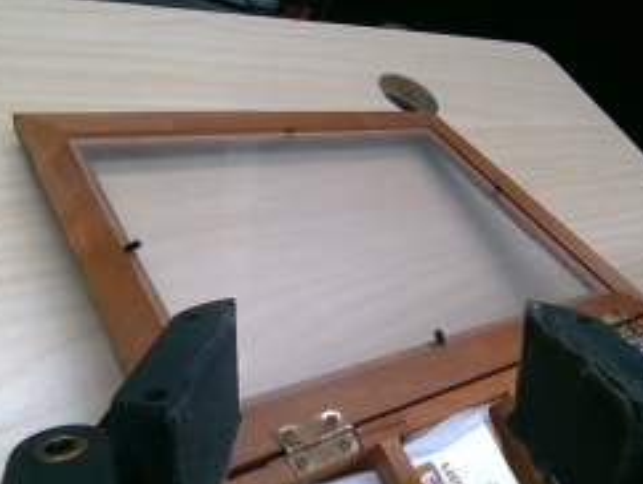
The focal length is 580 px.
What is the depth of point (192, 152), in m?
0.297
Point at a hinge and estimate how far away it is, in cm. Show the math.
Pixel: (317, 440)
Opposite edges: (310, 422), (327, 464)
Size in pixels = sqrt((327 - 310)^2 + (464 - 422)^2) = 45 px
Actual size: about 1.4 cm
Distance = focal length * actual size / size in pixels = 580 * 1.4 / 45 = 18.0 cm
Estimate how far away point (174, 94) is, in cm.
32.3
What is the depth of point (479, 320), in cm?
31.1
